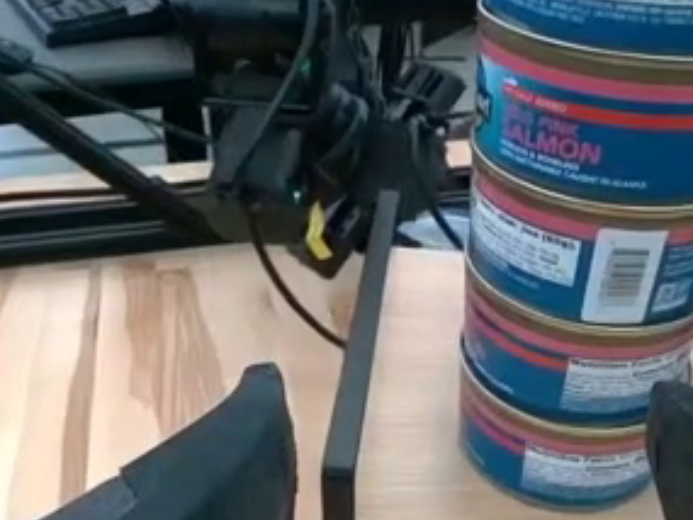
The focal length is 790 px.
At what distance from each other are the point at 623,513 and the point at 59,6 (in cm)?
99.7

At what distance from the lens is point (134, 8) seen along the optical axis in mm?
1039

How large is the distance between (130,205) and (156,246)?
0.057 meters

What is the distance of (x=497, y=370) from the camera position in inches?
10.29

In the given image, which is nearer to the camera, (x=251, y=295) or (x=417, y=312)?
(x=417, y=312)

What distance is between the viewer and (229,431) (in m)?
0.089

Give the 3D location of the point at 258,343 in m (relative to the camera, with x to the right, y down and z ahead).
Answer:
(-0.065, 0.064, 0.610)

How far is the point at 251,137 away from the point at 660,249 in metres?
0.306

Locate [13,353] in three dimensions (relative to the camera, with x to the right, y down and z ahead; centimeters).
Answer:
(-24.6, 7.0, 60.6)

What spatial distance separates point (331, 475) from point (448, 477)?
2.34 inches

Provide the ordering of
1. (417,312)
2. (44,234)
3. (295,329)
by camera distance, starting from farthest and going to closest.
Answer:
(44,234)
(295,329)
(417,312)

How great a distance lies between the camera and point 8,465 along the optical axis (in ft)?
1.670

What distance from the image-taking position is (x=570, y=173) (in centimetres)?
21.0

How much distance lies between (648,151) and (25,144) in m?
0.857

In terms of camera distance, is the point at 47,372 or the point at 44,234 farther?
the point at 44,234

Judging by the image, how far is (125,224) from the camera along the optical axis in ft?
2.395

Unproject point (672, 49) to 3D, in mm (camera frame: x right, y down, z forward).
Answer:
(79, -51, 186)

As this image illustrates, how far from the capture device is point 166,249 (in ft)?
2.384

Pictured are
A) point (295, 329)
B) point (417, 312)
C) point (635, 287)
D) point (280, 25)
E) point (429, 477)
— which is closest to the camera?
point (635, 287)

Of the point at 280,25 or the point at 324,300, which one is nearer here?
the point at 280,25

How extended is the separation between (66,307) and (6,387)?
0.098 metres

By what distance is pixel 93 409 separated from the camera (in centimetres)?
55.2

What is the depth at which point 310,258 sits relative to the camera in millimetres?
581
